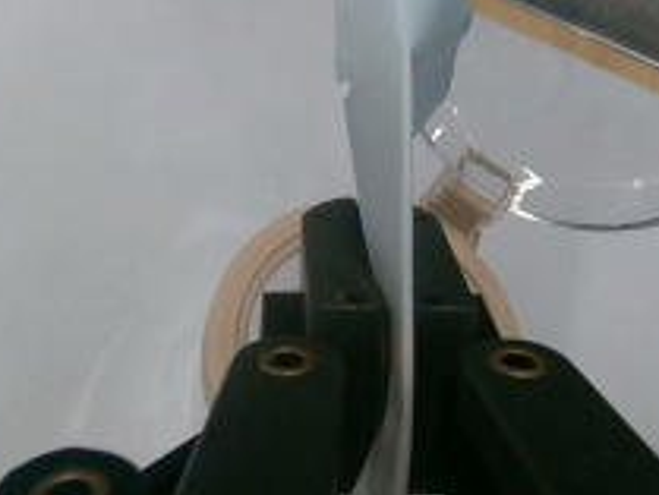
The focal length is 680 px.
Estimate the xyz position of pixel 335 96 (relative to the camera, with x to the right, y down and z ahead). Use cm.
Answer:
(0.3, -6.8, 31.2)

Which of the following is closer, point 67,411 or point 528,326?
point 67,411

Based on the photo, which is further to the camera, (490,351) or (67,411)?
(67,411)

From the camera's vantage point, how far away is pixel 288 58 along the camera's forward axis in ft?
1.029

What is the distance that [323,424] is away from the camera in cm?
6.8

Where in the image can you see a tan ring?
(241, 323)

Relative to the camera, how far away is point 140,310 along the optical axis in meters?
0.253

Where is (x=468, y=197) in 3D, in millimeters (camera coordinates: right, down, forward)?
(36, -13, 179)

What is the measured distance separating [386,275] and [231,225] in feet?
0.605

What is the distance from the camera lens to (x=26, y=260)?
0.251 m

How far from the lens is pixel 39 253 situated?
253 mm

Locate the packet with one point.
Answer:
(392, 212)

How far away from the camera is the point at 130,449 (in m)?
0.234

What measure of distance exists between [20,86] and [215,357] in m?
0.179

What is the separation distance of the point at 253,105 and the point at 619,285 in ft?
0.599

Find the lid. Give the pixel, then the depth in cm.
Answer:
[629,70], 36.3 cm

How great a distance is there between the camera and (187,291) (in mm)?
260

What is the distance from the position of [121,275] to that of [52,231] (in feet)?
0.104

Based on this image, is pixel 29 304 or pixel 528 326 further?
pixel 528 326

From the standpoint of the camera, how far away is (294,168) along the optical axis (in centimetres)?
29.2
